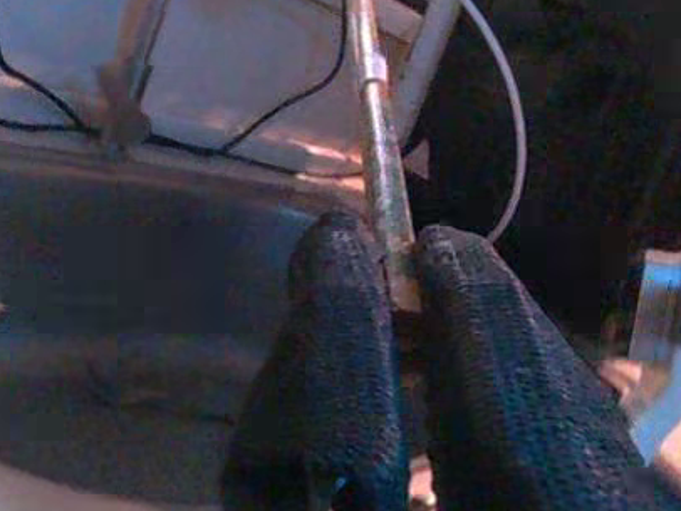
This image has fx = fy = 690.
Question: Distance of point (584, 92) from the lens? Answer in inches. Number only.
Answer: 24.3

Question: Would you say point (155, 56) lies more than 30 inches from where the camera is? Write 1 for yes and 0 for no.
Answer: 0

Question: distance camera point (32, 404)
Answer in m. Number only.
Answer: 0.521

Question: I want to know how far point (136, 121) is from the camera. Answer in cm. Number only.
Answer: 55.3

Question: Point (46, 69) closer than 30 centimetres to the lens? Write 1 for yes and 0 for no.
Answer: 0

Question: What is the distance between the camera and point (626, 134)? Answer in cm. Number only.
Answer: 59.3

